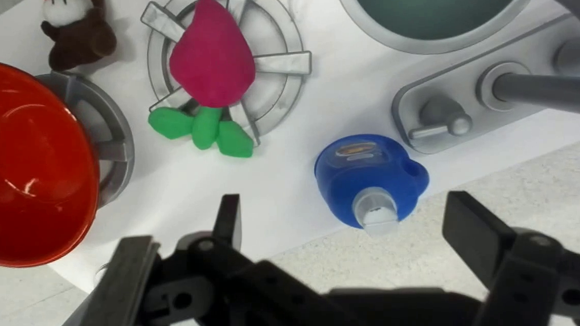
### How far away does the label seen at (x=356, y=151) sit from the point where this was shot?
Roughly 11.1 in from the viewpoint.

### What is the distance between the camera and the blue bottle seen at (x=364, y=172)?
Maybe 9.7 in.

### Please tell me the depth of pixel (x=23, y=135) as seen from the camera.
Around 12.6 in.

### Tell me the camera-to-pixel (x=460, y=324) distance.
Its depth is about 3.3 in.

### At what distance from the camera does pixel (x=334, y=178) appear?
10.1 in.

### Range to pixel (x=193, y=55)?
Estimated at 10.5 in.

